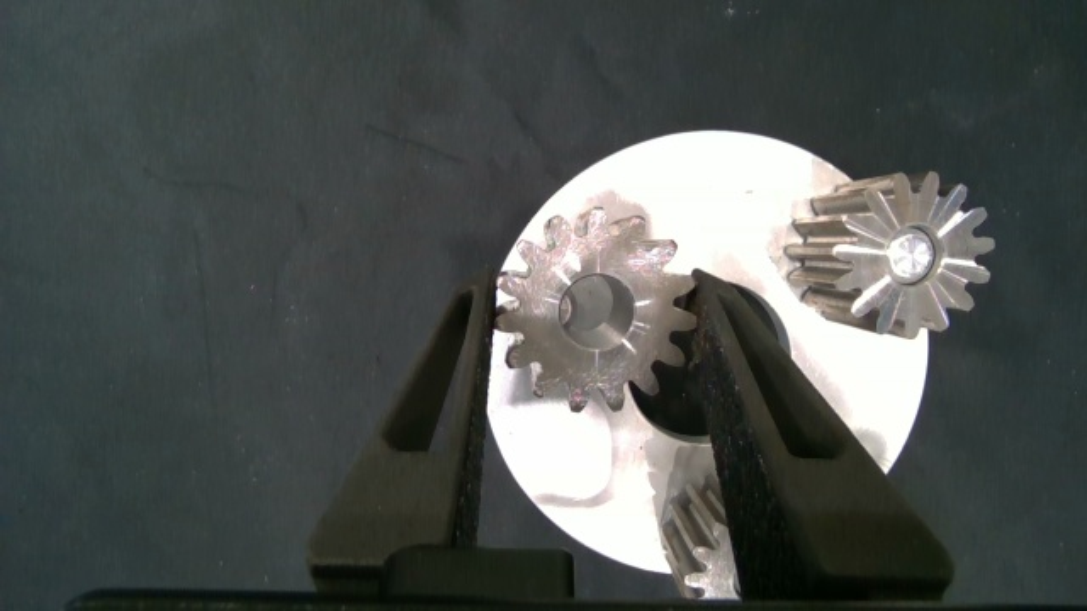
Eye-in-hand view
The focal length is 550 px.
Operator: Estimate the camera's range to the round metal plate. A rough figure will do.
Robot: It's roughly 163 millimeters from the lens.
